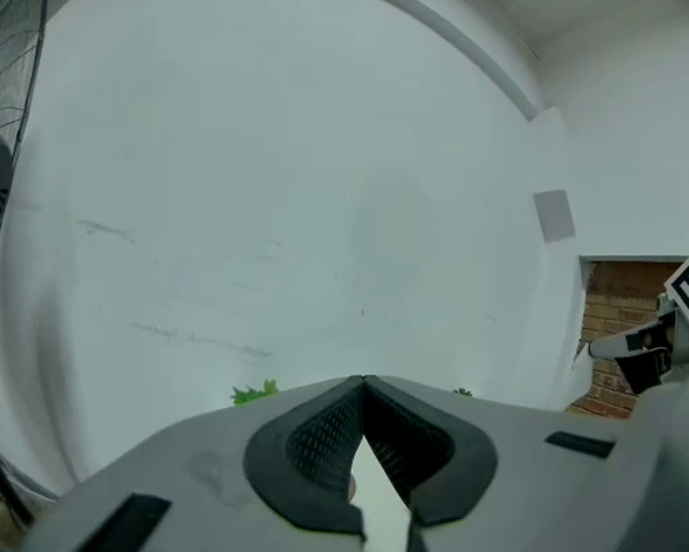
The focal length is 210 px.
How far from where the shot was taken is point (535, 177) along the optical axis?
2.215 feet

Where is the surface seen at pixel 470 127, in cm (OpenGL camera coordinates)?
(39.7, 48.3, -51.3)

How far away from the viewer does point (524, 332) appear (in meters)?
0.652

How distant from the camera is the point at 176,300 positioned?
11.85 inches

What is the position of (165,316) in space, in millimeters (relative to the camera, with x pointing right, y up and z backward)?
(-309, -69, -294)

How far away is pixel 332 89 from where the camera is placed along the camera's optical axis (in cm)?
37.1

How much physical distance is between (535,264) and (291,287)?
937 mm

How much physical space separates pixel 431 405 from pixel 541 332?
3.098ft

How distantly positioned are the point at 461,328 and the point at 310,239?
0.464 m

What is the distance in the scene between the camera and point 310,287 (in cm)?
38.0

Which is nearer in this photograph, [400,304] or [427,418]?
[427,418]

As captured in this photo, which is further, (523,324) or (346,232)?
(523,324)

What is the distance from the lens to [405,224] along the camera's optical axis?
1.454 feet

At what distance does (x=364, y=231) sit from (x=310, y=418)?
14.78 inches

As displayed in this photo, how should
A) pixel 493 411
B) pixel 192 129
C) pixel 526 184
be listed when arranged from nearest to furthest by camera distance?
pixel 493 411
pixel 192 129
pixel 526 184

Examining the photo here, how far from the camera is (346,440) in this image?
0.276 ft

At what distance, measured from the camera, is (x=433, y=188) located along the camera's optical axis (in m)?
0.467

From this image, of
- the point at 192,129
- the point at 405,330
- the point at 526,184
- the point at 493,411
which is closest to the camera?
the point at 493,411

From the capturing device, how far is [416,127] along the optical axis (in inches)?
17.52

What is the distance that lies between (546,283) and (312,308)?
955 millimetres

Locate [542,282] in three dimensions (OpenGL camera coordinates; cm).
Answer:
(84.7, -2.6, -67.1)

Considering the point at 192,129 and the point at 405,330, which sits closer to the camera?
the point at 192,129

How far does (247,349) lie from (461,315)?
0.524 meters
